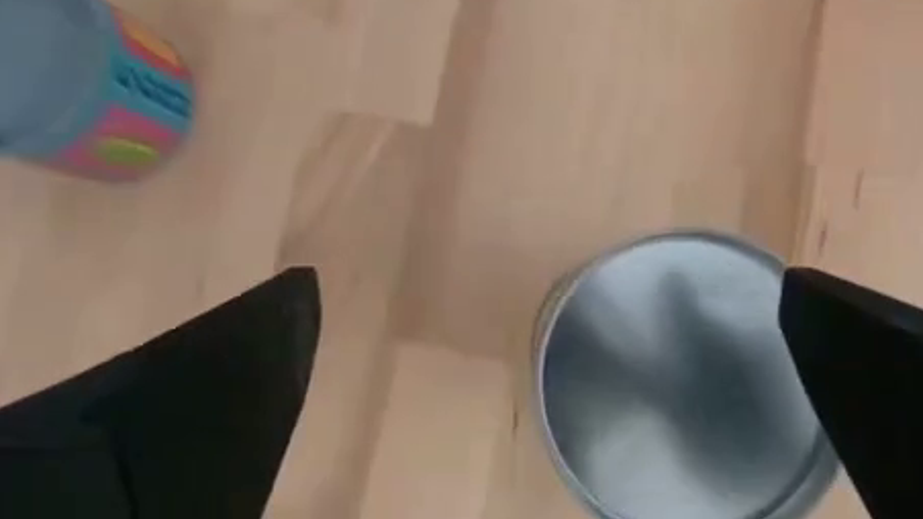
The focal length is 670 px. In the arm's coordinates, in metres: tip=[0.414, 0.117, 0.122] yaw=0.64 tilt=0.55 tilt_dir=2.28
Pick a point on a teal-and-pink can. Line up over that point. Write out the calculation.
Teal-and-pink can: pixel (43, 72)
Going straight down, the gripper lands at: (553, 298)
Offset right in the picture ~ -0.157 m
Offset up in the picture ~ 0.069 m
Picture right, in the arm's axes = (cos(yaw), sin(yaw)) = (cos(0.64), sin(0.64)) = (0.802, 0.597)
Picture up, in the arm's axes = (-sin(yaw), cos(yaw)) = (-0.597, 0.802)
Move = offset right * picture right + offset up * picture up = -0.157 * (0.802, 0.597) + 0.069 * (-0.597, 0.802) = (-0.167, -0.038) m
Goal = tip + move = (0.414, 0.117) + (-0.167, -0.038) = (0.247, 0.079) m
Length of the move = sqrt((-0.167)**2 + (-0.038)**2) = 0.171 m
Lined up to begin with (within 0.02 m)? 0.171 >= 0.02, so no
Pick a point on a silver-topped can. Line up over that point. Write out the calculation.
Silver-topped can: pixel (678, 395)
Going straight down, the gripper lands at: (553, 298)
Offset right in the picture ~ 0.026 m
Offset up in the picture ~ -0.020 m
Picture right, in the arm's axes = (cos(yaw), sin(yaw)) = (cos(0.64), sin(0.64)) = (0.802, 0.597)
Picture up, in the arm's axes = (-sin(yaw), cos(yaw)) = (-0.597, 0.802)
Move = offset right * picture right + offset up * picture up = 0.026 * (0.802, 0.597) + (-0.020) * (-0.597, 0.802) = (0.033, -0.001) m
Goal = tip + move = (0.414, 0.117) + (0.033, -0.001) = (0.447, 0.116) m
Length of the move = sqrt(0.033**2 + (-0.001)**2) = 0.033 m
Lined up to begin with (within 0.02 m)? 0.033 >= 0.02, so no
